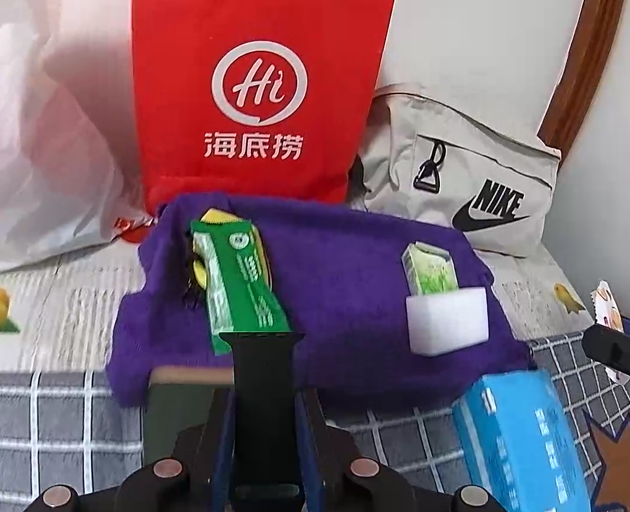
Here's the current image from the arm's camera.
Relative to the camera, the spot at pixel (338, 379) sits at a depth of nine inches.
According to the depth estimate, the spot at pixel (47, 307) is ten inches from the camera.
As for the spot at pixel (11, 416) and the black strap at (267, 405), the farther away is the spot at pixel (11, 416).
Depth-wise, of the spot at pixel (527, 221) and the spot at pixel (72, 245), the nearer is the spot at pixel (72, 245).
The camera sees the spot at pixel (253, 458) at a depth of four inches.
